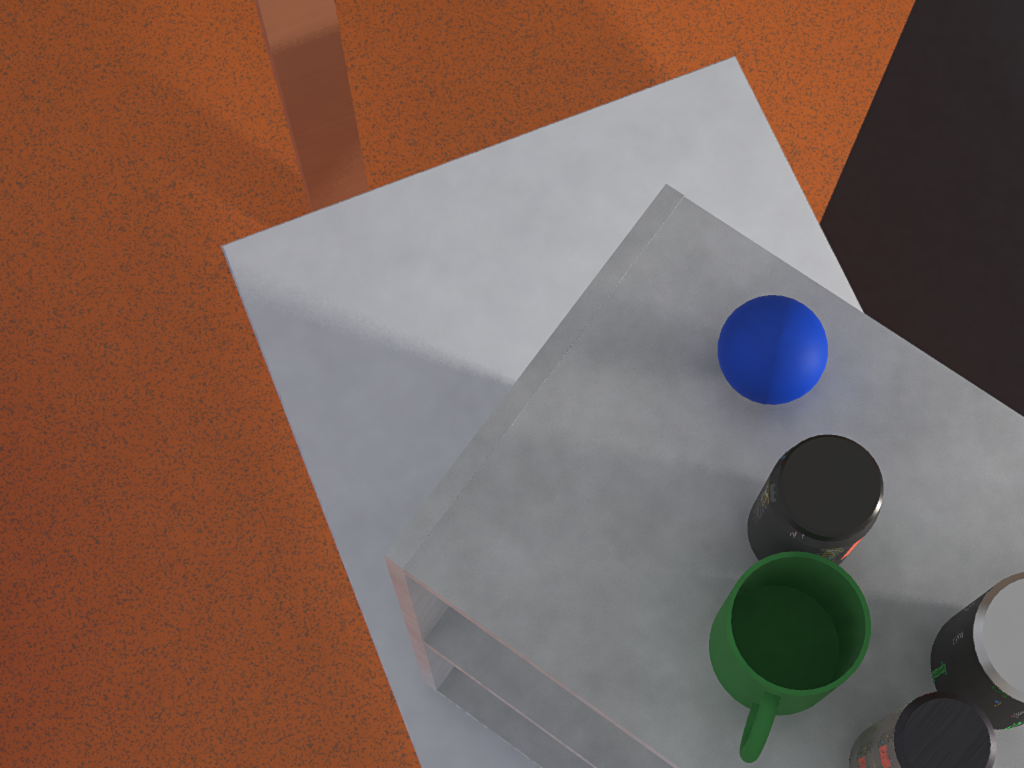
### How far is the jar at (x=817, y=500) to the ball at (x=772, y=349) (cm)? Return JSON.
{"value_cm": 12}

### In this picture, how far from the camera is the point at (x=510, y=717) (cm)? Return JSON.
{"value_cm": 155}

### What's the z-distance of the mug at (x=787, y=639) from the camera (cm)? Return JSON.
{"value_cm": 105}

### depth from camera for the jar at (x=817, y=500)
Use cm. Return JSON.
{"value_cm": 96}

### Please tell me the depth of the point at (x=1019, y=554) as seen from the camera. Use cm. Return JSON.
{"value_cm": 107}

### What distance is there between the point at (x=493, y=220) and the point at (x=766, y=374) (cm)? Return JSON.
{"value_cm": 72}

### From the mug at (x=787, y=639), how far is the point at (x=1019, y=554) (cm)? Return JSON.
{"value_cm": 15}

